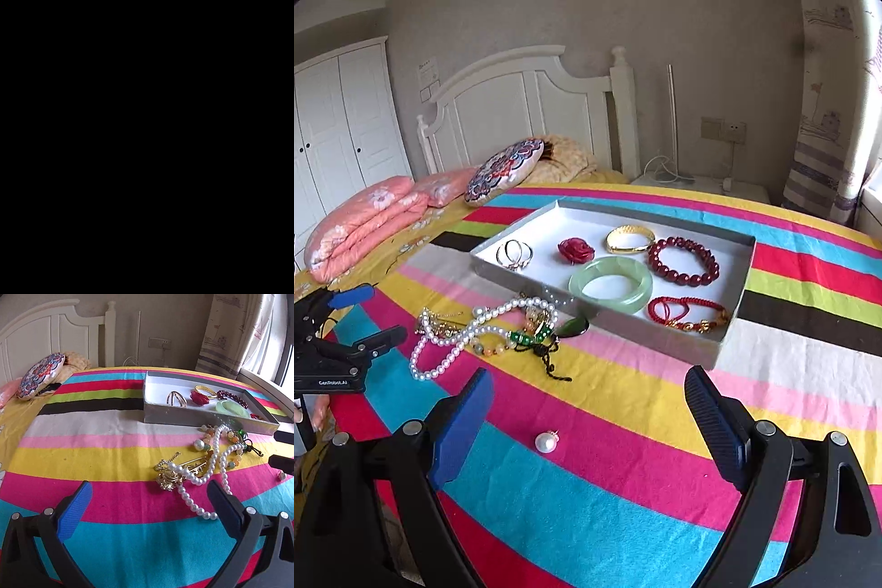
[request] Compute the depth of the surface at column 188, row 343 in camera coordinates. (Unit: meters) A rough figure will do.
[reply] 0.90 meters.
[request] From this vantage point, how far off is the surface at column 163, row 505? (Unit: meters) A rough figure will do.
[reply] 0.12 meters.
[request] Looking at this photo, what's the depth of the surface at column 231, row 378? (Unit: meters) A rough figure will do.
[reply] 0.60 meters.
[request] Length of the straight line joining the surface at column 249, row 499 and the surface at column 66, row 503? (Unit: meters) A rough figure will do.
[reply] 0.18 meters.
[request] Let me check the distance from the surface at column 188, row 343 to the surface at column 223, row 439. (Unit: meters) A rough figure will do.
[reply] 1.08 meters.
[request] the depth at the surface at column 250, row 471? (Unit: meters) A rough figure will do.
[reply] 0.15 meters.
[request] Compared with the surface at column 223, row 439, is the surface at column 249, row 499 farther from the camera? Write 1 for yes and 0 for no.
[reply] 0
